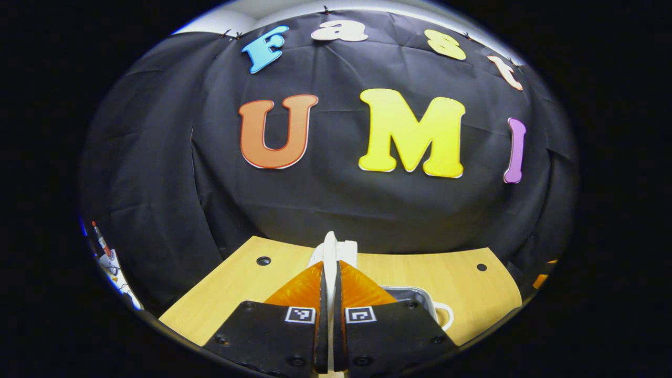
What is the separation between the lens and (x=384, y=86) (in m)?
0.401

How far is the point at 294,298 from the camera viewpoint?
2.86 inches

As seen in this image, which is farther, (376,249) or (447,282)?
(376,249)

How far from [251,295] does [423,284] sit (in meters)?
0.500

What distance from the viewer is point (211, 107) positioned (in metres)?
0.462

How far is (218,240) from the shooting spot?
612mm

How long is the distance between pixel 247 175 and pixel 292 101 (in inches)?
13.38

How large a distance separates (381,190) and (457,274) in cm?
44.8

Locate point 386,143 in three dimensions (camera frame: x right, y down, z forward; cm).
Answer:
(14.7, -15.7, 44.9)

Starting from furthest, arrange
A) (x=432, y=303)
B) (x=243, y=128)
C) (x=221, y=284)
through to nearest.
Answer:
(x=243, y=128) → (x=221, y=284) → (x=432, y=303)

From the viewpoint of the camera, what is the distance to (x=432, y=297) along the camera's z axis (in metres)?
0.322

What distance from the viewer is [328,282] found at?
0.099 metres

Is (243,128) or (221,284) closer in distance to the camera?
(221,284)

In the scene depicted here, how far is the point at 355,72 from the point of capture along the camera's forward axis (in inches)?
16.04

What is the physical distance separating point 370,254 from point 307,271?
0.508 meters

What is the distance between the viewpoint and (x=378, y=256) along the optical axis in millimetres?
542

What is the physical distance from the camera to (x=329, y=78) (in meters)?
0.435

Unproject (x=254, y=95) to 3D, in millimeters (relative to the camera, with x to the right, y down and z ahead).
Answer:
(-305, -411, 480)

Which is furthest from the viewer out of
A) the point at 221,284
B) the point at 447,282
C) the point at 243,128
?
the point at 243,128

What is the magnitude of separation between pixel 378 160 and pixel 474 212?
16.78 inches

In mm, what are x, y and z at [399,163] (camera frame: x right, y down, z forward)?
(189, -91, 460)

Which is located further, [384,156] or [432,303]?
[384,156]

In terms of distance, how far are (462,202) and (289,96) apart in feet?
2.354
